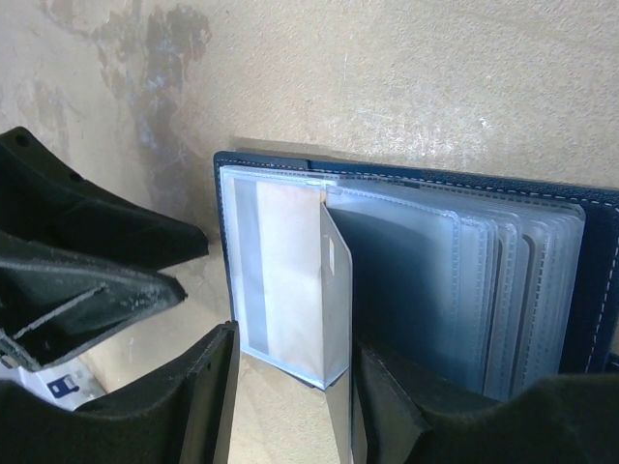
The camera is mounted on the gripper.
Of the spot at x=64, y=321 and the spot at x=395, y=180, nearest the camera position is the spot at x=395, y=180.
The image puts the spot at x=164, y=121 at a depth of 23.6 centimeters.
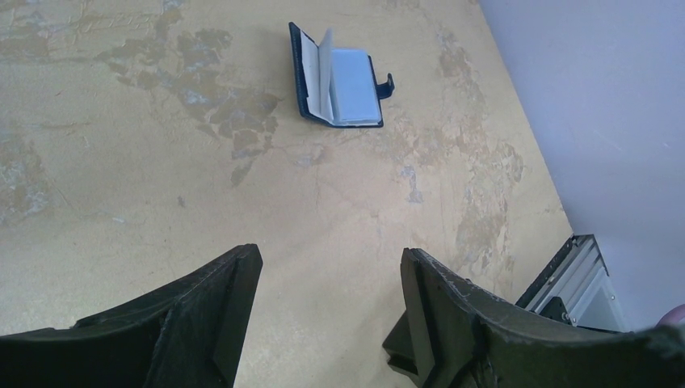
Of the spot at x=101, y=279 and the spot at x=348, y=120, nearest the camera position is the spot at x=101, y=279.
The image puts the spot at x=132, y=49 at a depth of 33.4 centimeters.
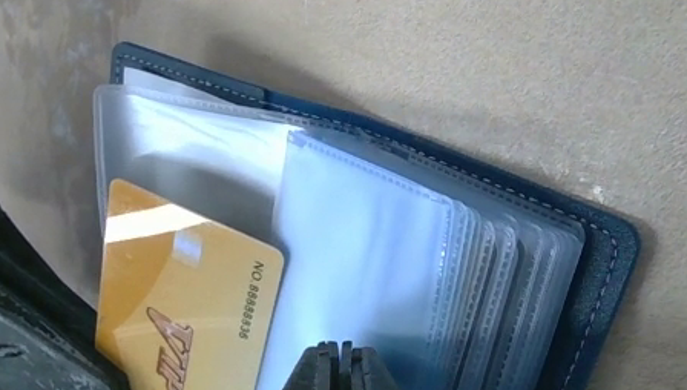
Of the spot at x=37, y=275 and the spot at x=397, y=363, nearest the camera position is the spot at x=397, y=363.
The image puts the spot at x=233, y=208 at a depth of 17.1 centimeters.
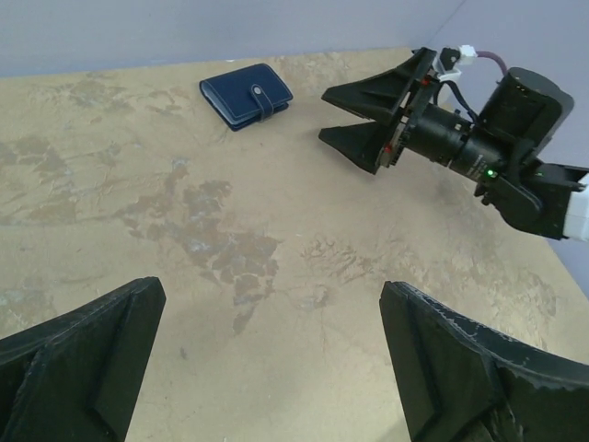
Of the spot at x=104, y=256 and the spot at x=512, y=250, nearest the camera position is the spot at x=104, y=256.
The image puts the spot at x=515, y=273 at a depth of 61.3 centimeters.
